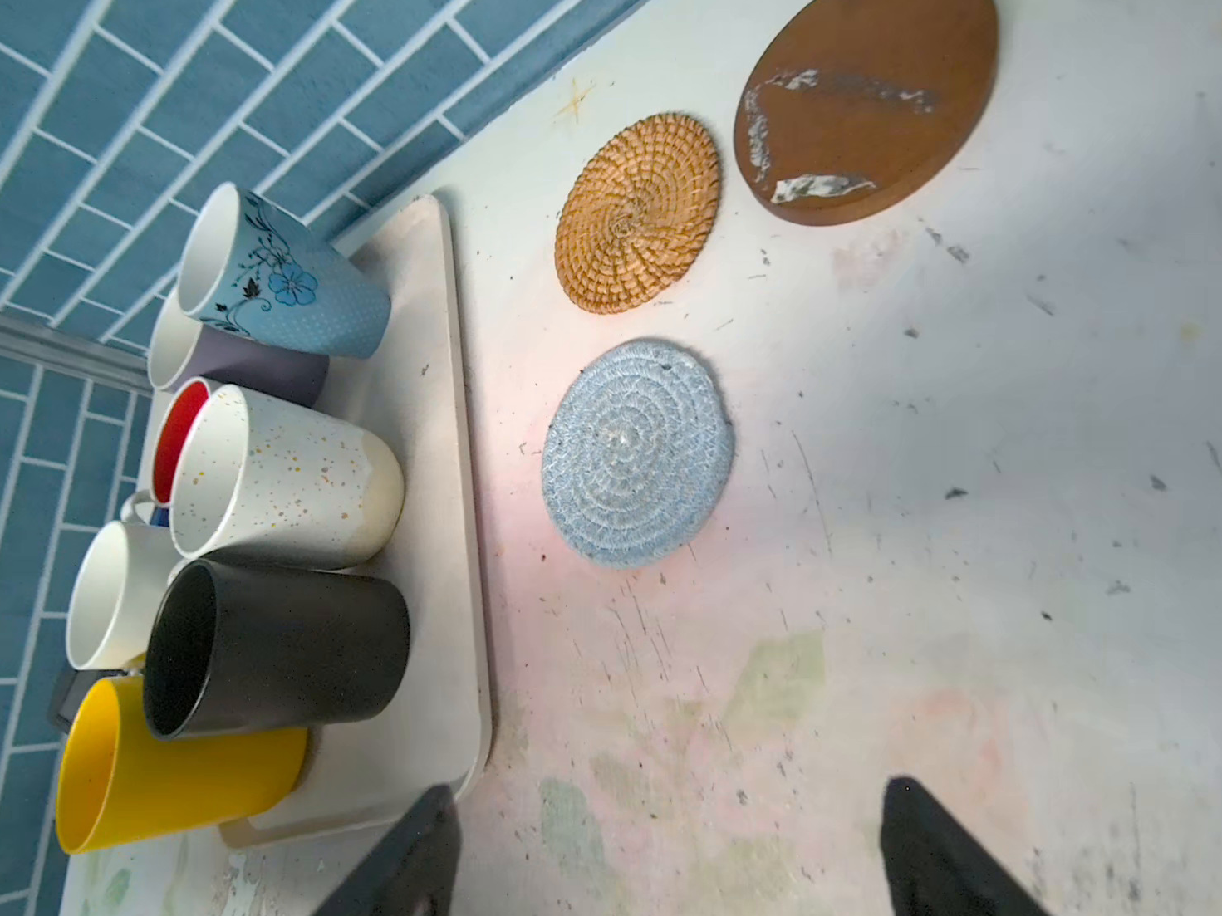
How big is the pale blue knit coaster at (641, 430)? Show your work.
Physical size ≈ 10.3 cm
Edge pixels: (585, 557), (687, 354)
Apparent size = √((687 − 585)² + (557 − 354)²) = 227 px
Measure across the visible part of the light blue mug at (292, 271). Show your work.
Physical size ≈ 7.3 cm
Edge pixels: (258, 340), (312, 233)
Apparent size = √((312 − 258)² + (340 − 233)²) = 120 px
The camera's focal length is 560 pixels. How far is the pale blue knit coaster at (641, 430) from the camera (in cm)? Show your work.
Depth = focal length × physical size ÷ apparent size = 560 × 10.3 ÷ 227 = 25.4 cm
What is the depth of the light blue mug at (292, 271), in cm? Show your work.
Depth = focal length × physical size ÷ apparent size = 560 × 7.3 ÷ 120 = 34.1 cm
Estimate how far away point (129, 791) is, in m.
0.282
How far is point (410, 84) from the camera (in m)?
0.415
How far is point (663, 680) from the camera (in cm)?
24.5
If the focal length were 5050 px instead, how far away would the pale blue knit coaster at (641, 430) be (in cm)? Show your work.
Depth = focal length × physical size ÷ apparent size = 5050 × 10.3 ÷ 227 = 229.1 cm
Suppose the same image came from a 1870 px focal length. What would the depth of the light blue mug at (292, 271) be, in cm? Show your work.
Depth = focal length × physical size ÷ apparent size = 1870 × 7.3 ÷ 120 = 113.8 cm
